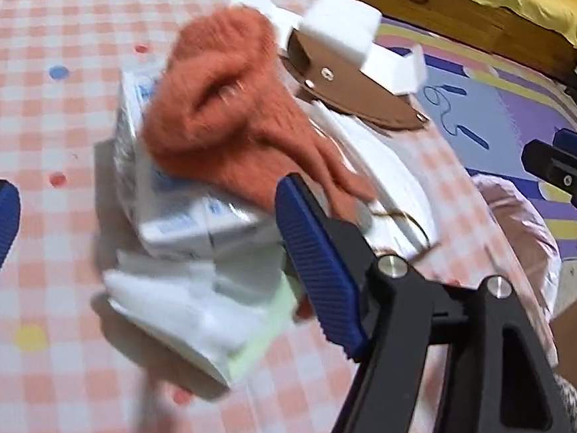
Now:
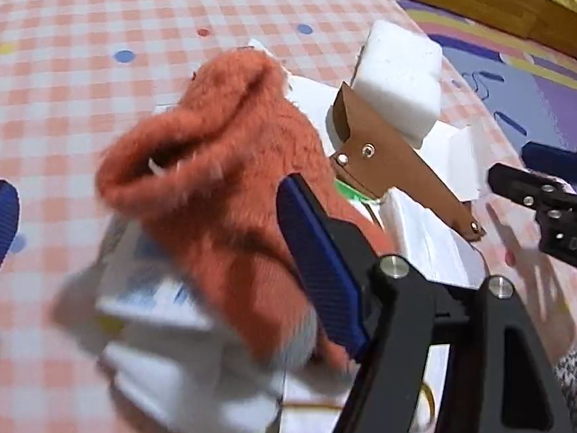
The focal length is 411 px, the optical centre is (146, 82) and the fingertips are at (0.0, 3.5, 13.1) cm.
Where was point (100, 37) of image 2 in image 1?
[37, 52]
